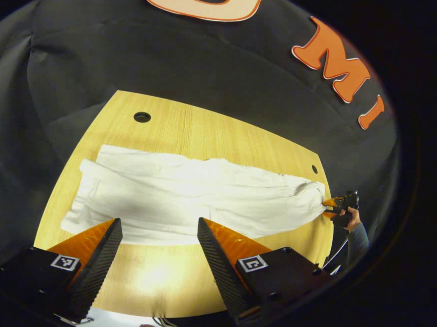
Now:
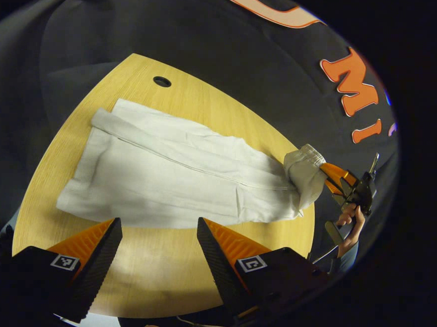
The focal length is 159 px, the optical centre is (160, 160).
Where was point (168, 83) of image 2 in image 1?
[148, 117]
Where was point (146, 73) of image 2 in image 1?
[128, 111]
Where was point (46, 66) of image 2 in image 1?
[45, 119]
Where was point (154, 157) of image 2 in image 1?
[129, 191]
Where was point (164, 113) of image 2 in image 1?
[140, 150]
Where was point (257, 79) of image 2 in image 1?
[237, 91]
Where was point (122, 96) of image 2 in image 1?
[105, 141]
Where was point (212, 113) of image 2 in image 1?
[193, 138]
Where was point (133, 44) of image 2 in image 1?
[113, 82]
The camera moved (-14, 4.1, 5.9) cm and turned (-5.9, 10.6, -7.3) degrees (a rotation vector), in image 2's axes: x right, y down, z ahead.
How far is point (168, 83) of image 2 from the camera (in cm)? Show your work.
Match in image 1: (148, 117)
Lens distortion: too large to triangulate
Estimated depth ≈ 45.4 cm
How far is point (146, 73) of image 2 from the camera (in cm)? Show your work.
Match in image 1: (128, 111)
Lens distortion: too large to triangulate
Estimated depth ≈ 44.0 cm
